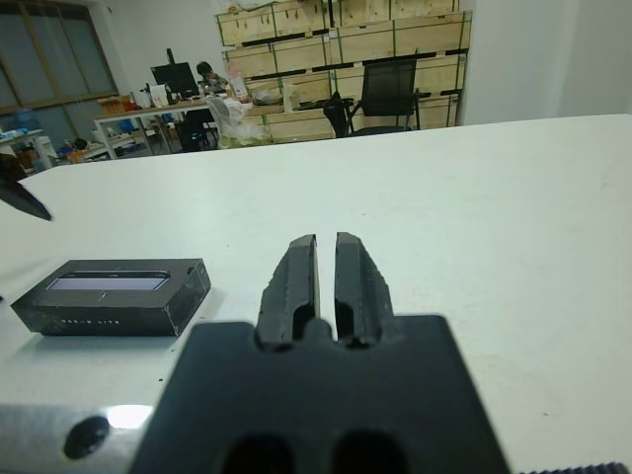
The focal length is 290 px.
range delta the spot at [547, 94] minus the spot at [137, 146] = -81.1 in
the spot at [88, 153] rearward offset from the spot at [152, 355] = 134.0 in
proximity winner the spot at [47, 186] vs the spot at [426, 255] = the spot at [426, 255]
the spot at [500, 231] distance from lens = 9.8 in
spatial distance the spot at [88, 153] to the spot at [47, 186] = 155.9 in
